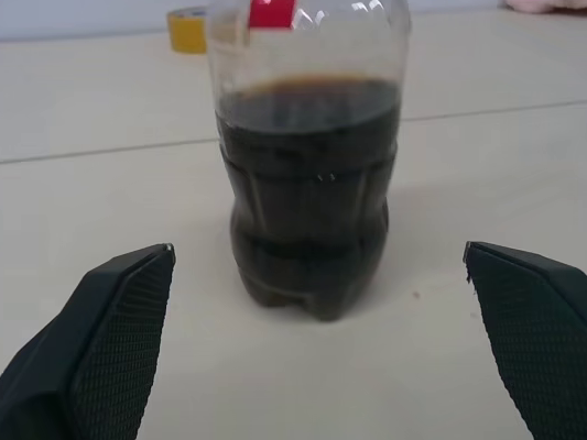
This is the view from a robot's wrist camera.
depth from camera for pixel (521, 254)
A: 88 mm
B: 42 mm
A
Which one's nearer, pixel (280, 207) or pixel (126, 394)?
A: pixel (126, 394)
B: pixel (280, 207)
A
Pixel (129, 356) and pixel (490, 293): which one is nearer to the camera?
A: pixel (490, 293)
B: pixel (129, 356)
B
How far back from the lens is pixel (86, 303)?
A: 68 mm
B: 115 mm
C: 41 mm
A
